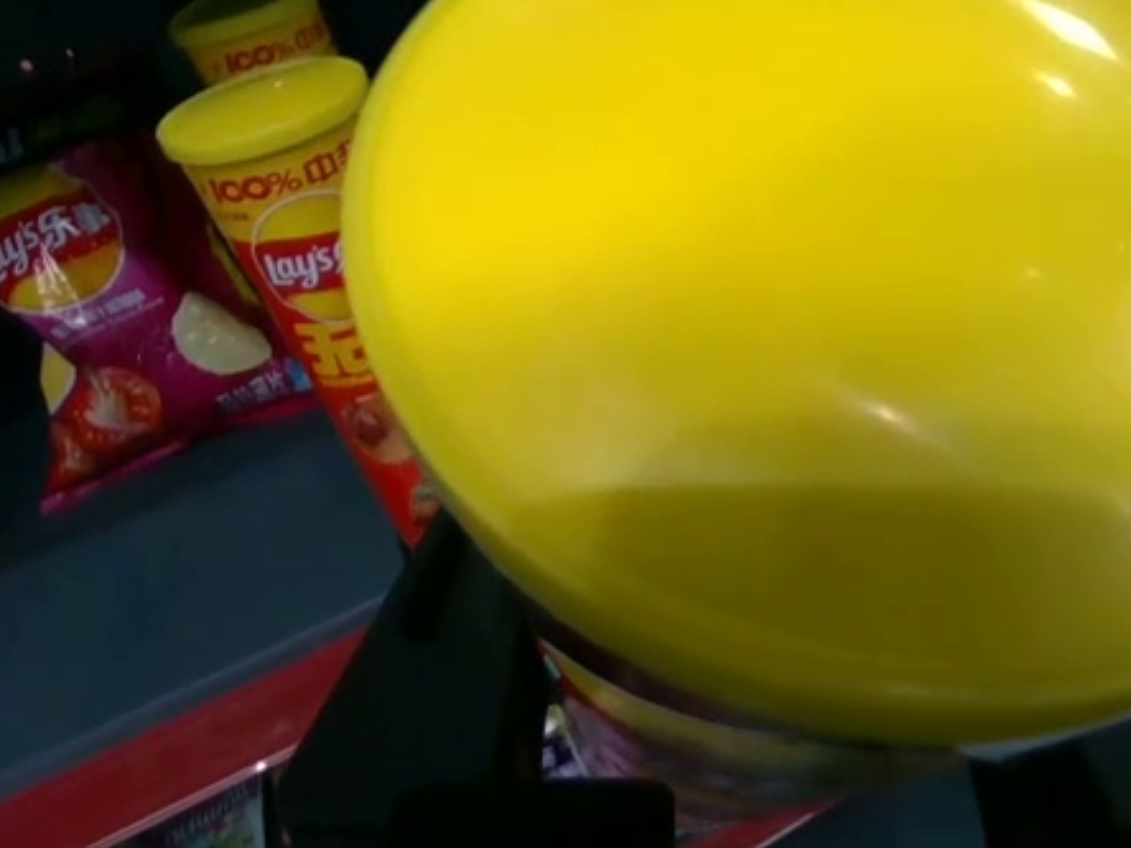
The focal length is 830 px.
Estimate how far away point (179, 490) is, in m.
0.453
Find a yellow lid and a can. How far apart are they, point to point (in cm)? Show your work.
Yellow lid: at (281, 103), depth ≈ 26.9 cm
Can: at (253, 26), depth ≈ 37.8 cm
Offset across the image ≈ 10.2 cm
Depth offset = 37.8 - 26.9 = 10.9 cm
Total distance = √(offset across the image² + depth offset²) = √(10.2² + 10.9²) = 14.9 cm
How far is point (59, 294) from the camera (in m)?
0.419
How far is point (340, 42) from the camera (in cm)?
51.1
